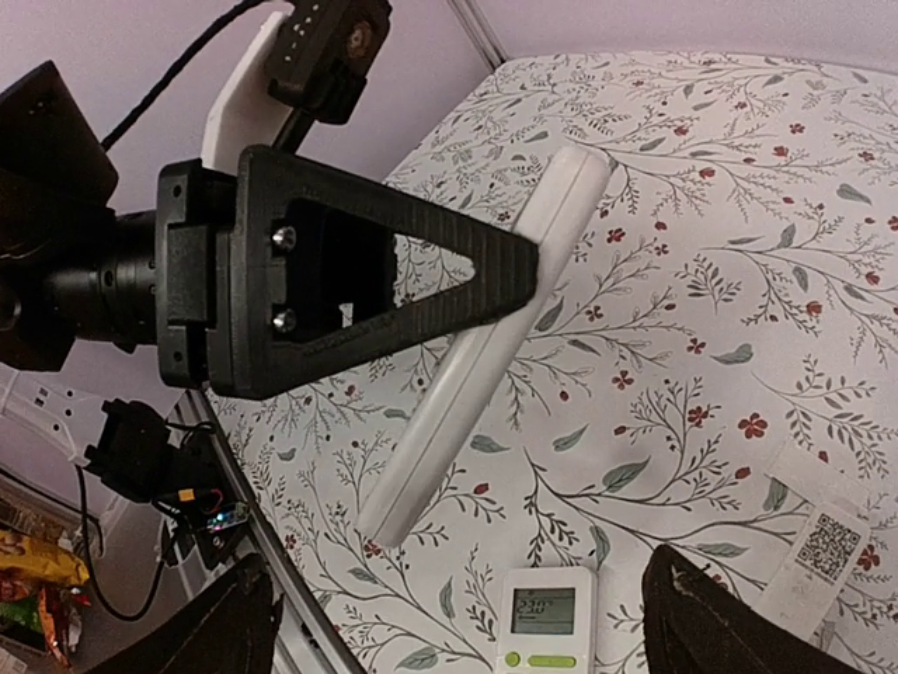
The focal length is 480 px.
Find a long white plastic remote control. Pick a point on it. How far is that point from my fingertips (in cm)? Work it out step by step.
Where the fingertips would meet: at (457, 579), depth ≈ 9.3 cm
Long white plastic remote control: at (553, 221), depth ≈ 11.5 cm
Ahead = object depth - fingertip depth = 11.5 - 9.3 = 2.2 cm
Right of the fingertips ≈ 2.4 cm
Down from the fingertips ≈ -8.0 cm
Straight-line distance = √(ahead² + right² + down²) = √(2.2² + 2.4² + (-8.0)²) = 8.6 cm
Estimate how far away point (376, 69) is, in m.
0.644
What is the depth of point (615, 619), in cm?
22.0
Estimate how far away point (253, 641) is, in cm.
8.1
